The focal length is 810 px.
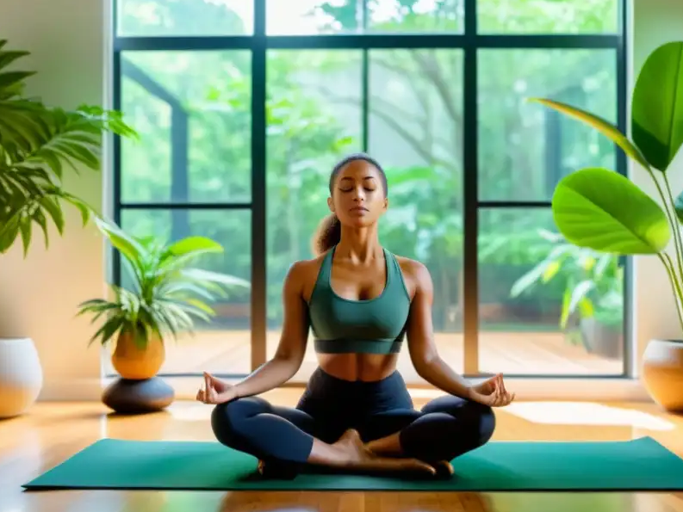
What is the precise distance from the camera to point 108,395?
3.97m

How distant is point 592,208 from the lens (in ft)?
12.5

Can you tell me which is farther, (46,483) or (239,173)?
(239,173)

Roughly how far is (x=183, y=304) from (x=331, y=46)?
1695 millimetres

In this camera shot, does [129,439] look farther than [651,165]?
No

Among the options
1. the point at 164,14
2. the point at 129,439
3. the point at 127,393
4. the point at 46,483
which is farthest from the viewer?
the point at 164,14

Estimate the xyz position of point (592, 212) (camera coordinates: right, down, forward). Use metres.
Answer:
(1.20, -0.21, 3.80)

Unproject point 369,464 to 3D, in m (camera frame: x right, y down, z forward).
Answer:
(0.09, 0.66, 2.55)

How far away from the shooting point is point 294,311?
8.89 ft

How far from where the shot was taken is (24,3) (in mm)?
4482

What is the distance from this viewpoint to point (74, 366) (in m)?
4.45

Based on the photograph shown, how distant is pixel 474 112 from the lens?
14.9 feet

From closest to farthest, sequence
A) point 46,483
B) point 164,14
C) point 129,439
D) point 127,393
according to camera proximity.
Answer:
1. point 46,483
2. point 129,439
3. point 127,393
4. point 164,14

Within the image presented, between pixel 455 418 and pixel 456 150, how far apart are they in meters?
2.46

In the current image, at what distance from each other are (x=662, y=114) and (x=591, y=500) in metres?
2.26

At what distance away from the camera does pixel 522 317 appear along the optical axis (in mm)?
4572

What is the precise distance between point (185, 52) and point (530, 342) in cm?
257

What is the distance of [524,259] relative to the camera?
4.56 meters

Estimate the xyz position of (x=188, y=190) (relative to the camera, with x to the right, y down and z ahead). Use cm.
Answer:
(-88, -37, 468)

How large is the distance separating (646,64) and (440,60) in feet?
3.92

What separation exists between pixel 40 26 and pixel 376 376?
9.90 ft

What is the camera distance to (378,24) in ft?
15.0

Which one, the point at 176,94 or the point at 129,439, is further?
the point at 176,94
